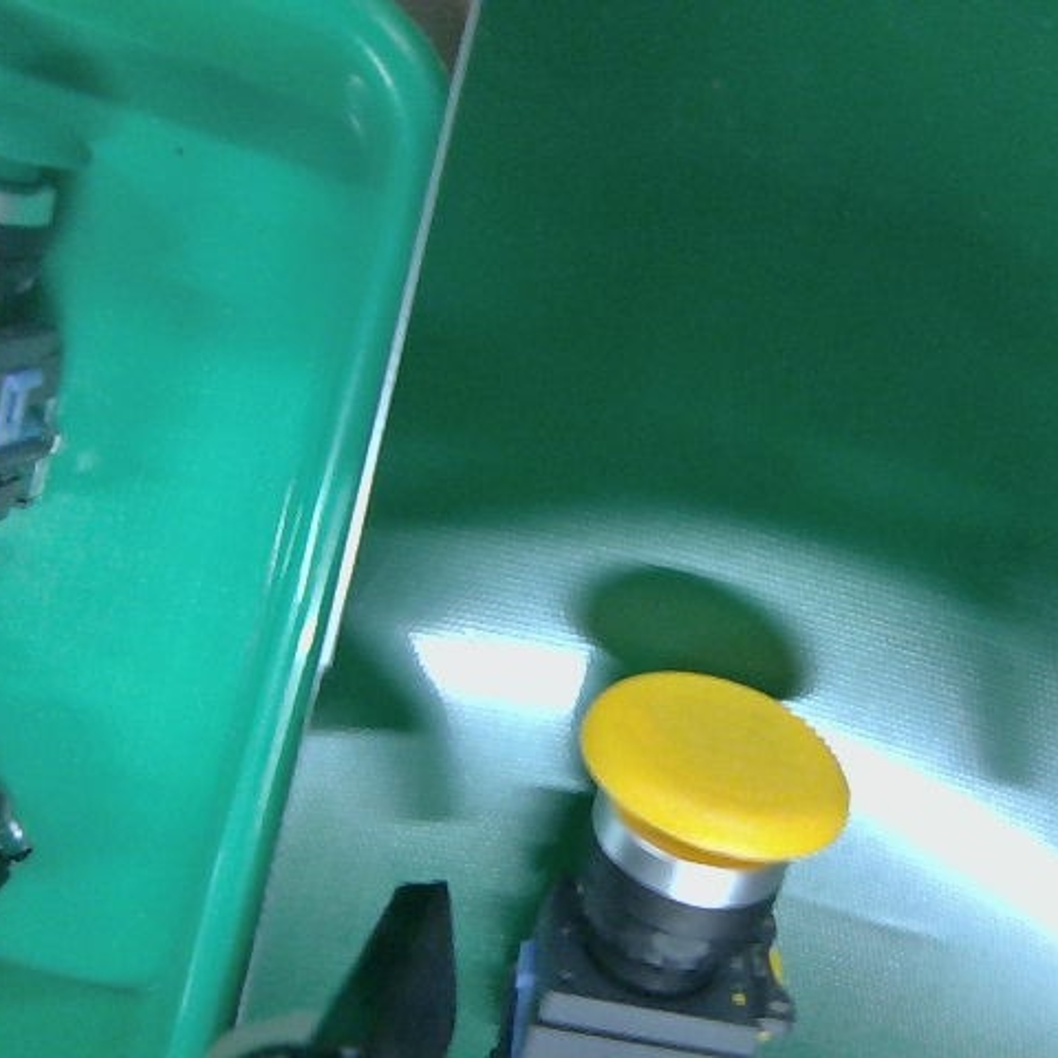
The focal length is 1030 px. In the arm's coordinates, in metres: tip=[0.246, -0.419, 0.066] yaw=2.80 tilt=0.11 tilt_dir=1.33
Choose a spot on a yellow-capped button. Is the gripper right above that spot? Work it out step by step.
Yellow-capped button: pixel (717, 772)
Where the gripper would land: (756, 898)
Gap right in the picture: about -0.007 m
Gap up in the picture: about 0.028 m
Picture right, in the arm's axes = (cos(yaw), sin(yaw)) = (cos(2.80), sin(2.80)) = (-0.942, 0.335)
Picture up, in the arm's axes = (-sin(yaw), cos(yaw)) = (-0.335, -0.942)
Move = gap right * picture right + gap up * picture up = -0.007 * (-0.942, 0.335) + 0.028 * (-0.335, -0.942) = (-0.003, -0.029) m
New position = tip + move = (0.246, -0.419) + (-0.003, -0.029) = (0.243, -0.448) m
Length of the move = sqrt((-0.003)^2 + (-0.029)^2) = 0.029 m
Lined up (within 0.02 m)? 0.029 >= 0.02, so no
